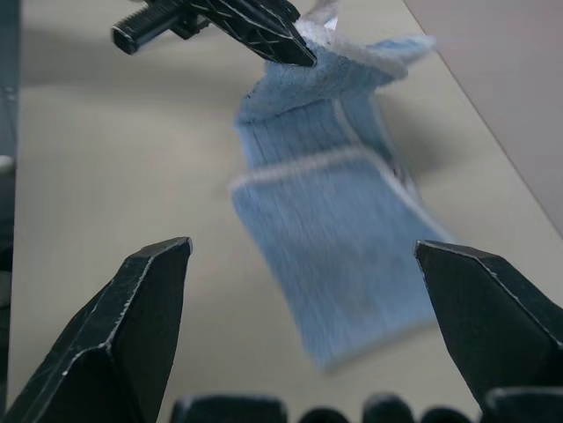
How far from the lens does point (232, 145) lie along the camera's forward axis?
10.65 inches

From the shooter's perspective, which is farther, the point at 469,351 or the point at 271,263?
the point at 271,263

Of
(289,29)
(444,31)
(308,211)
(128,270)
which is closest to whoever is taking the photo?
(128,270)

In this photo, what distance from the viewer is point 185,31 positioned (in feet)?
0.736

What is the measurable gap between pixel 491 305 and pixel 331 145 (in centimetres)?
21.6

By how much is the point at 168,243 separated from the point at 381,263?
0.176 metres

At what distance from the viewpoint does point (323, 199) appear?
25.6 cm

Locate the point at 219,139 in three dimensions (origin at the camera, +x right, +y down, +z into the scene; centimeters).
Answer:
(-4.5, -5.6, 27.2)

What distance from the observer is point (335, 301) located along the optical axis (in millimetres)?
225

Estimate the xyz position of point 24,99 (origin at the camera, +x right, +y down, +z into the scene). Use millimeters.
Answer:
(-203, -90, 277)

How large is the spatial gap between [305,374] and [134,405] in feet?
0.527

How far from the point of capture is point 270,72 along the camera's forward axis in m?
0.234

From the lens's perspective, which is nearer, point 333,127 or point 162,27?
point 162,27

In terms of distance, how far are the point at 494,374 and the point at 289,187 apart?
19.8 cm

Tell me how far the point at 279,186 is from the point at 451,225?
0.422 feet

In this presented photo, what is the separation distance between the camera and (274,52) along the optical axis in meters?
0.206

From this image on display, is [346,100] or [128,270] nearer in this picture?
[128,270]

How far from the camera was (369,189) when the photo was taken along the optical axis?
26.2 centimetres

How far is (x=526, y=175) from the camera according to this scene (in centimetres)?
28.3

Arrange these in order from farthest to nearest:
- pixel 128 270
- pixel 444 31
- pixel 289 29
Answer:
pixel 444 31 > pixel 289 29 > pixel 128 270

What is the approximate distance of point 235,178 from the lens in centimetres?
25.9

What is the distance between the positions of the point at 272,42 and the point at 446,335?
0.176m

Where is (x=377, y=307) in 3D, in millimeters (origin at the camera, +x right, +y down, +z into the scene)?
(64, 61, 225)
